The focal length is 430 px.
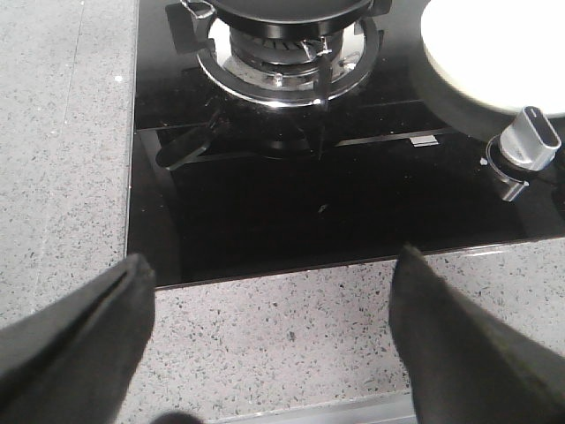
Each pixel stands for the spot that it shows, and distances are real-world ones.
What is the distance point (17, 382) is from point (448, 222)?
30.7 centimetres

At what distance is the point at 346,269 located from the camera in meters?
0.303

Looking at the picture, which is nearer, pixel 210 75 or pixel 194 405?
pixel 194 405

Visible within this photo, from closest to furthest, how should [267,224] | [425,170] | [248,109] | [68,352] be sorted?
[68,352]
[267,224]
[425,170]
[248,109]

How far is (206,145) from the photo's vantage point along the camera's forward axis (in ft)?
1.189

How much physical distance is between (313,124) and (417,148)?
89 mm

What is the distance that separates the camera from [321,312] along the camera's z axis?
0.286 metres

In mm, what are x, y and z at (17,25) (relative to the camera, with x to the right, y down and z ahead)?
(-276, -173, 452)

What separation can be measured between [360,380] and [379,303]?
5.0cm

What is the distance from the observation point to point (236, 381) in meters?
0.264

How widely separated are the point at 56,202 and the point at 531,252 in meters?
0.353

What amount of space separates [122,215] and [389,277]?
201 mm

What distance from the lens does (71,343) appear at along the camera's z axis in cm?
7.3

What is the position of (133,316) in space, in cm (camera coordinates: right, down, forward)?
(-3.3, 2.7, 9.5)

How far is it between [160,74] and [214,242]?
0.618ft

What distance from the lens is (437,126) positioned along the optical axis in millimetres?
374

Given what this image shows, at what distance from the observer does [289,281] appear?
0.977 ft

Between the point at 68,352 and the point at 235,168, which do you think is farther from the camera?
the point at 235,168

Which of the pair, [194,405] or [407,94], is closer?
[194,405]

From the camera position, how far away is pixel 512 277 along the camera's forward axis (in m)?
0.300

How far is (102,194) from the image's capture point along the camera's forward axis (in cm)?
33.8

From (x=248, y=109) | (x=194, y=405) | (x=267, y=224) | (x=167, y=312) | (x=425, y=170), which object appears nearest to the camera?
(x=194, y=405)

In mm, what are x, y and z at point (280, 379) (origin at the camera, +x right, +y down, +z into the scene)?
(-2, 113, 264)
